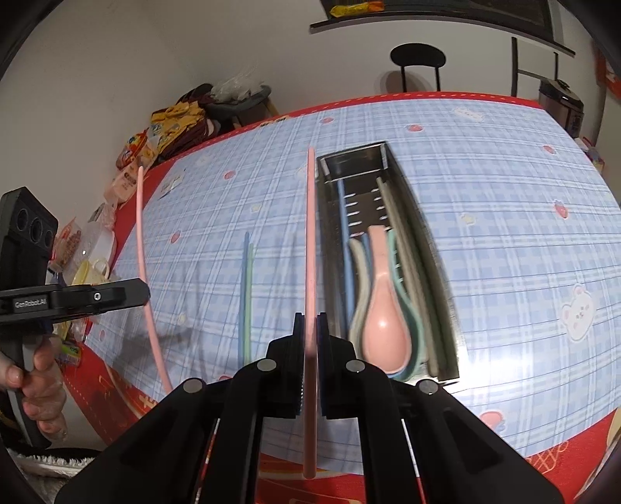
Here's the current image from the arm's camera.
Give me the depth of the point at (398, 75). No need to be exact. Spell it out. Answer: eight hundred eighty-three millimetres
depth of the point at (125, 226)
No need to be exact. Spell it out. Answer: five hundred thirty-seven millimetres
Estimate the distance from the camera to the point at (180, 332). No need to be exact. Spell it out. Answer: two hundred seventy-three millimetres
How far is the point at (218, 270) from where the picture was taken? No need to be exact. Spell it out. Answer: three hundred six millimetres
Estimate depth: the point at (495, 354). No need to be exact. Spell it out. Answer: one hundred forty-seven millimetres
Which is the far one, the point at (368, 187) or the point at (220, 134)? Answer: the point at (220, 134)
